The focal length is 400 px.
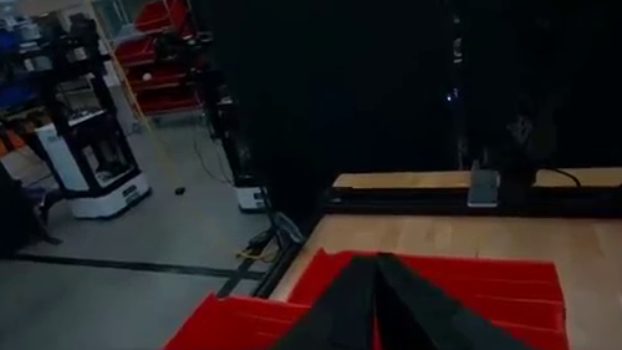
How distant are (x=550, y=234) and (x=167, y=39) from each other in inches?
94.35

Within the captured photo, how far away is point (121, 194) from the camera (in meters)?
3.63

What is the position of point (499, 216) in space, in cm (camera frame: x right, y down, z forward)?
(34.1, 7.4, 70.4)

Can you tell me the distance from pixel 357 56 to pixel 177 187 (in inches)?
119.36

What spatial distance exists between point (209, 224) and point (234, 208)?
0.25 meters

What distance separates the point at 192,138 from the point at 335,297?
542.8 cm

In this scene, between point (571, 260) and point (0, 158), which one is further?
point (0, 158)

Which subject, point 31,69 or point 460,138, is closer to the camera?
point 460,138

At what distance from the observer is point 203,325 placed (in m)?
0.48

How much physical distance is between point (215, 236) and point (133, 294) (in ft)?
2.18

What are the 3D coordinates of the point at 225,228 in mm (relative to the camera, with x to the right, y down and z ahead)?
(-623, 396, 2989)

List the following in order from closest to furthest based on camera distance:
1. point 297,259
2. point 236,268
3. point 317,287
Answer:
point 317,287 → point 297,259 → point 236,268

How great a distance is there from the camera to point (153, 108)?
18.420 ft

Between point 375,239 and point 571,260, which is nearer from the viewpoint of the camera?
point 571,260

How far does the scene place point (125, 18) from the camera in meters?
5.23

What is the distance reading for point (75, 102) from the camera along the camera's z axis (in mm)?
3547

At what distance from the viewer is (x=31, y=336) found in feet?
7.59

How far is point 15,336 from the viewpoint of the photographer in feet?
7.70

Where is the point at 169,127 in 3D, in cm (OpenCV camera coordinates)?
(-186.7, -62.0, 550.1)

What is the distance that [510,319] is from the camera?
0.45 metres

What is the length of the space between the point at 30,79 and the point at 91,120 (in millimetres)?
495

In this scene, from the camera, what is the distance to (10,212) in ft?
11.01

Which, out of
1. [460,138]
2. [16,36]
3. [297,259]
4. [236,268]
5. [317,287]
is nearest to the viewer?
[317,287]
